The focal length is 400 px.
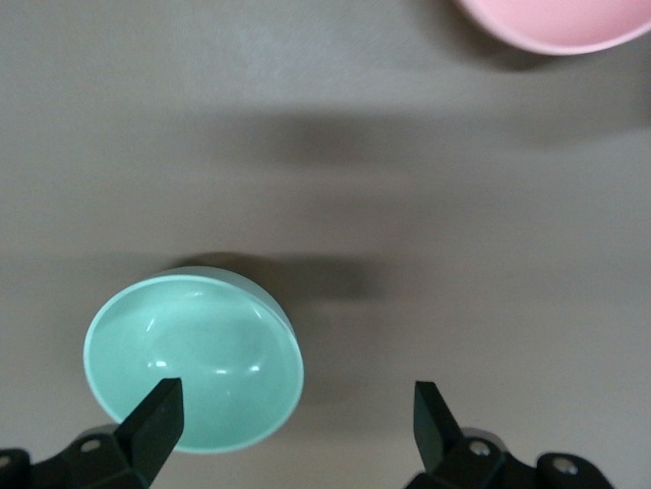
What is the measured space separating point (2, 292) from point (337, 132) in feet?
0.882

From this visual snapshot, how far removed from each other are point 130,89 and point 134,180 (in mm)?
57

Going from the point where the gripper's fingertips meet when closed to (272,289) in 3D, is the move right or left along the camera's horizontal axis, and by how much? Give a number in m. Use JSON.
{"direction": "left", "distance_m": 0.030}

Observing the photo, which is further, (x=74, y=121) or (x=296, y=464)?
(x=296, y=464)

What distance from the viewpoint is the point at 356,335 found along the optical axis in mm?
302

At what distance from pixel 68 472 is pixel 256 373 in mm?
205

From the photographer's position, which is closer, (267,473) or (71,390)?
(71,390)

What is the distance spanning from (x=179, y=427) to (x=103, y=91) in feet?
0.667

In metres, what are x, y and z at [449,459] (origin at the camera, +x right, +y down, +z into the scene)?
(0.031, 0.055, 0.100)

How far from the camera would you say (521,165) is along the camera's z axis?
258 mm

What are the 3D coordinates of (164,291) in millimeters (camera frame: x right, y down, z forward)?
(-114, 32, 272)

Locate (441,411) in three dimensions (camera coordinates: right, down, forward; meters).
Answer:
(0.036, 0.052, 0.124)

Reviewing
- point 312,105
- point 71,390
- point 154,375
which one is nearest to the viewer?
point 312,105

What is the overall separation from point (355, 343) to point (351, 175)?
130 mm

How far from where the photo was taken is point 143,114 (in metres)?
0.244

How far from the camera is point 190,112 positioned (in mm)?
244

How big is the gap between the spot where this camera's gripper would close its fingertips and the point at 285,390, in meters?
0.114

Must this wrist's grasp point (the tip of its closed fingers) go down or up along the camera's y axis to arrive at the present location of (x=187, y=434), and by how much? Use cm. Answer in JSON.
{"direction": "down", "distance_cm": 7.4}

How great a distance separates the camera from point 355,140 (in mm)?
251

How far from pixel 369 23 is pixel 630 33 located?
128mm

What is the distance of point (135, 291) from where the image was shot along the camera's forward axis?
235mm

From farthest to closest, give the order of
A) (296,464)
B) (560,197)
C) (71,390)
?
(296,464)
(71,390)
(560,197)

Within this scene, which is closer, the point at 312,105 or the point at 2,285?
the point at 312,105

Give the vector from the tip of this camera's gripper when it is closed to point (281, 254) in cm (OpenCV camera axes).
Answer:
(-2.2, -5.4, 11.4)

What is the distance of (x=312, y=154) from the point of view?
25.4 cm

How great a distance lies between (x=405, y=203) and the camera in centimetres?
26.6

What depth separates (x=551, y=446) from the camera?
34.6cm
